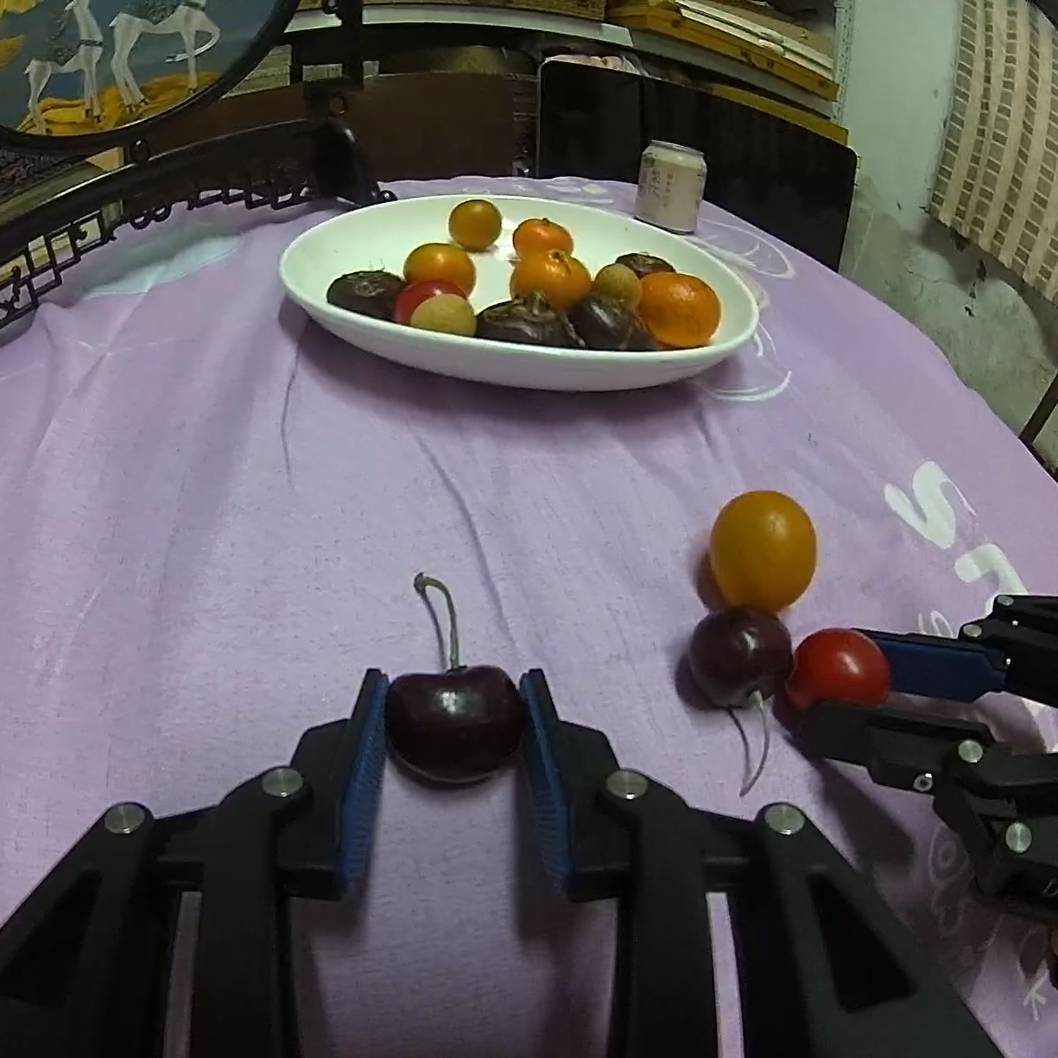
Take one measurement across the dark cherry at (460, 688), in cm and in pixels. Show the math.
Physical size ~ 2.6 cm
Endpoints: (405, 674), (522, 704)
Size in the image = sqrt((522 - 405)**2 + (704 - 674)**2) = 121 px
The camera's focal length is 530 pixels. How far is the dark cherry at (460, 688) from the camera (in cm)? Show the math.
Distance from the camera = focal length * physical size / size in the image = 530 * 2.6 / 121 = 11.4 cm
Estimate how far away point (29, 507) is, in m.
0.168
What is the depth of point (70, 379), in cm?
22.7
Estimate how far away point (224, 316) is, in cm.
26.9
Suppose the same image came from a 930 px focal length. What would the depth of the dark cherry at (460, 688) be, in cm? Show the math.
Distance from the camera = focal length * physical size / size in the image = 930 * 2.6 / 121 = 20.0 cm
